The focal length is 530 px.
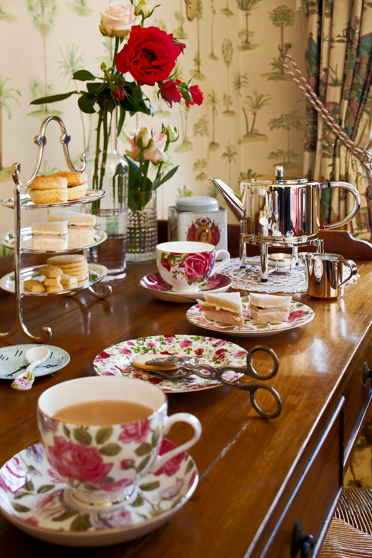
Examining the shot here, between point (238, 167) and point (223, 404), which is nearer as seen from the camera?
point (223, 404)

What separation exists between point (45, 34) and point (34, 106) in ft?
0.59

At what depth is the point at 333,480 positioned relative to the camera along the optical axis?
71 cm

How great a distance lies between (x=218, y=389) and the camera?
26.2 inches

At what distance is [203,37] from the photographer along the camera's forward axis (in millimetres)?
2053

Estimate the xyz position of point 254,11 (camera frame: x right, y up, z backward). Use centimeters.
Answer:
(31, 120, -236)

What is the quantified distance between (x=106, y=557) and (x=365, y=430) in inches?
63.8

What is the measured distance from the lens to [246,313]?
90 centimetres

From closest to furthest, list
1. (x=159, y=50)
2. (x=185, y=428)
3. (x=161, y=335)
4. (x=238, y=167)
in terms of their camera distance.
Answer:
1. (x=185, y=428)
2. (x=161, y=335)
3. (x=159, y=50)
4. (x=238, y=167)

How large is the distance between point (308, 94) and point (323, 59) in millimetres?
142

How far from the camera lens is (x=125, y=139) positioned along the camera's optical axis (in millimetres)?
1600

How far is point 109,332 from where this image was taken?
0.88 meters

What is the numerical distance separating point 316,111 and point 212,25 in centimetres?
56

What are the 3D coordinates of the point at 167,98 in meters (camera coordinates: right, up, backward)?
(-0.04, 0.37, -1.09)

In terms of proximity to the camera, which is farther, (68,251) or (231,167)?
(231,167)

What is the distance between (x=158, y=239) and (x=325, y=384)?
94 centimetres

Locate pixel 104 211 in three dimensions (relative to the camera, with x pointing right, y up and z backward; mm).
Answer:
(-179, 148, -1160)

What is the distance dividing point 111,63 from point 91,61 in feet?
0.32

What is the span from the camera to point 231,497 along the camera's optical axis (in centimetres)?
45

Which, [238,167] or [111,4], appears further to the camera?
[238,167]

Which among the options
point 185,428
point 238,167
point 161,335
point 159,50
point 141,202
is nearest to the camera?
point 185,428

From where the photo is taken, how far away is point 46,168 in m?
1.25

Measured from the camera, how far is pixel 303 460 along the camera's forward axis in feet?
1.75
